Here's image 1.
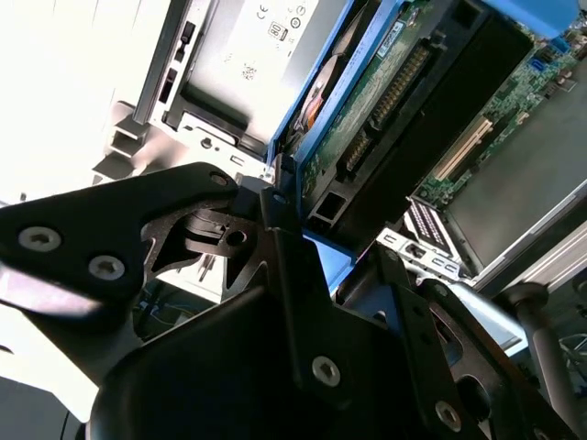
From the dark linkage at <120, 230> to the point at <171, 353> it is 3.0 cm.
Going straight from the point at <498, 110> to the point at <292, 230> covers 40.2 cm.
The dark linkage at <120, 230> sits 7.7 cm from the camera.
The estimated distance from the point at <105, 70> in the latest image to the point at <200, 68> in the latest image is 22.5 cm.
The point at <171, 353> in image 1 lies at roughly 6.3 cm from the camera.
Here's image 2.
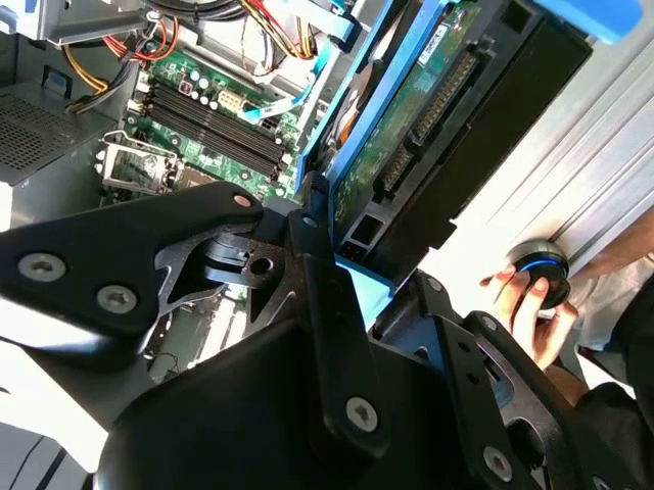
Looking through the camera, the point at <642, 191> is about 41.4 cm away.
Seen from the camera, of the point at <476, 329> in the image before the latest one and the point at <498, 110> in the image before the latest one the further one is the point at <498, 110> in the image before the latest one.
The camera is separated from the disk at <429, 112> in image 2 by 10.5 cm.
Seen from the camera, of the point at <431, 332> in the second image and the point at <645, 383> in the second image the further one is the point at <645, 383> in the second image.
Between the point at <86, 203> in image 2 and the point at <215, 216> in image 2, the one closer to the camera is the point at <215, 216> in image 2.
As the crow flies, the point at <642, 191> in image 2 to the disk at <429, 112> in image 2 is 43.2 cm.
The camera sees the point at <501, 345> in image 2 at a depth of 11.3 cm.
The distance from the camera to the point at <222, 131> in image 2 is 38.2 cm.
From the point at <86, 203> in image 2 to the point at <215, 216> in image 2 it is 38.3 cm.
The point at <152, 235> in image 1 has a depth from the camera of 8.9 cm.
